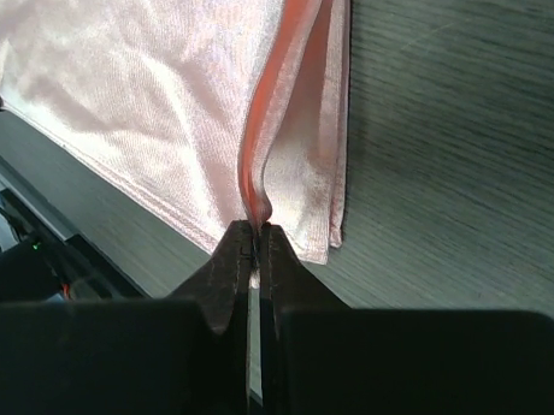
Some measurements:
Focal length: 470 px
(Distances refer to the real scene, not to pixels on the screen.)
d(the spot at x=357, y=162, the spot at x=131, y=182) = 13.2 centimeters
line length the spot at x=137, y=138 to the spot at x=358, y=361 = 19.8 centimeters
3D dist the spot at x=88, y=52 to the spot at x=365, y=94 = 14.2 centimeters
viewer distance to the spot at x=358, y=361 = 3.3 centimeters
